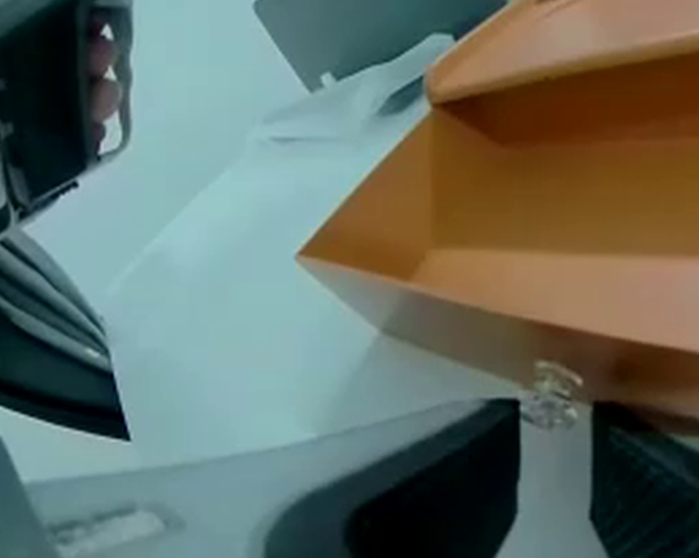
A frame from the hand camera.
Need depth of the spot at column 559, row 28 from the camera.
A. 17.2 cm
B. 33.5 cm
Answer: A. 17.2 cm
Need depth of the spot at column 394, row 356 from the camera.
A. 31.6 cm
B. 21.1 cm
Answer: B. 21.1 cm
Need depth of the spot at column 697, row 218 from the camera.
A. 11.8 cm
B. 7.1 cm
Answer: A. 11.8 cm
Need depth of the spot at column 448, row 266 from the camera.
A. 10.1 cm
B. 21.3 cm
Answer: B. 21.3 cm
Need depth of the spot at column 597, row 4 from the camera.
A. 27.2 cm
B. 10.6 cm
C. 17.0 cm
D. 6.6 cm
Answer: C. 17.0 cm
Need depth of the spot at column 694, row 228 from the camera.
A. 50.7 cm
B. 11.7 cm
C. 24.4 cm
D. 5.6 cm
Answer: B. 11.7 cm
